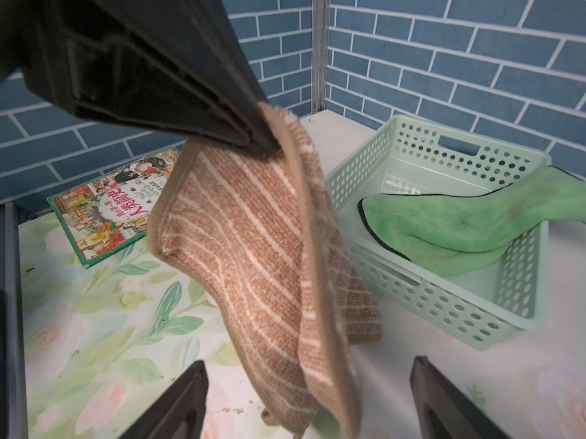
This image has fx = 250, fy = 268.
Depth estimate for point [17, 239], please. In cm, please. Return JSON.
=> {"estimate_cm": 39.0}
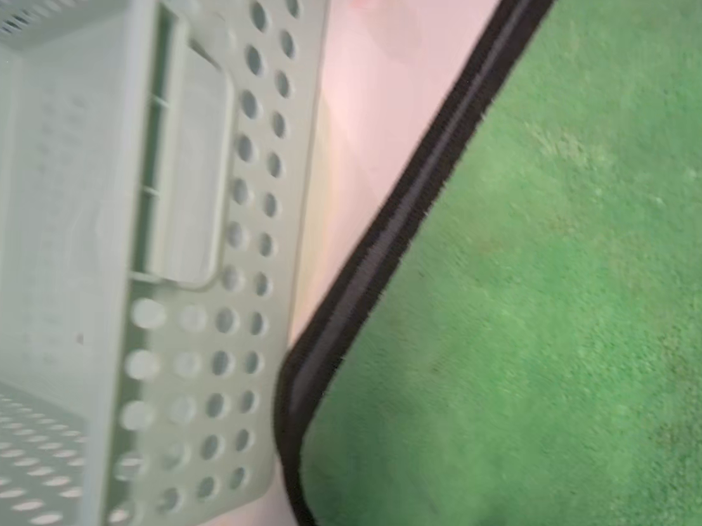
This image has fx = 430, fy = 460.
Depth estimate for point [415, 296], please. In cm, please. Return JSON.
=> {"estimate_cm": 15.9}
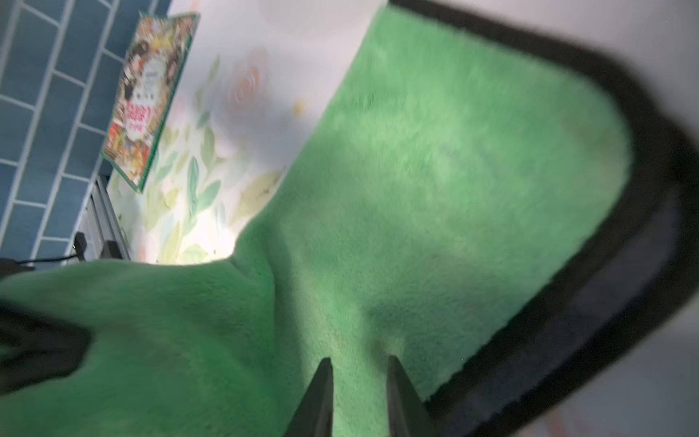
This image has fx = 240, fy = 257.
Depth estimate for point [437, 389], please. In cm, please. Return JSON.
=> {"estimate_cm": 10.2}
